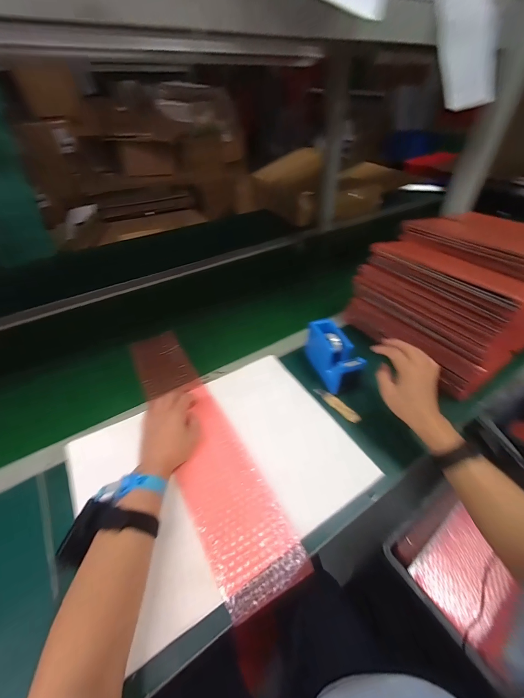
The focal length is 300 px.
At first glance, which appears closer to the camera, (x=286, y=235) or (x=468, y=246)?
(x=468, y=246)

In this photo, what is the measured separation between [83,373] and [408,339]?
78.6cm

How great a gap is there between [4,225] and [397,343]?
2.524 metres

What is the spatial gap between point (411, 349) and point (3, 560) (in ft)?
2.597

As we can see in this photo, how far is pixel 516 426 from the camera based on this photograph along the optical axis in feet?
3.660

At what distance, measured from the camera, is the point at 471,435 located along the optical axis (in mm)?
403

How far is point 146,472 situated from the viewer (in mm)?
403

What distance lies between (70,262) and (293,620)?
2.380m

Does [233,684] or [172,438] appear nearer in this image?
[172,438]

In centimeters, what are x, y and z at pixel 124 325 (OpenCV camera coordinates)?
(-40.5, -6.8, 87.0)

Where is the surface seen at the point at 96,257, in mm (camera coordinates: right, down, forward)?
(-1192, -656, 2128)

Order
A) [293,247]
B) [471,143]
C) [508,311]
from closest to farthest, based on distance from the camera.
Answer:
[508,311]
[471,143]
[293,247]

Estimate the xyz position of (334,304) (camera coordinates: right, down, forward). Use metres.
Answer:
(0.231, -0.144, 0.944)

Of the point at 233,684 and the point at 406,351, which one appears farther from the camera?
the point at 233,684

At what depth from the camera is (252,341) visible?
1036 millimetres

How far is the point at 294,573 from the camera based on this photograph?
0.342m

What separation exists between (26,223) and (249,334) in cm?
201.1

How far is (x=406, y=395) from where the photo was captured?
17.05 inches

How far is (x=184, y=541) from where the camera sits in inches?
14.94

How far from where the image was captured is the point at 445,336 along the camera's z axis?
0.522 m

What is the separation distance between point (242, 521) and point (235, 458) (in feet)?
0.278

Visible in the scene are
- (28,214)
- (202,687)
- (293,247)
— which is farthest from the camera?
(28,214)

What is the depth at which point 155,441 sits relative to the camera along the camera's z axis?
1.413 feet
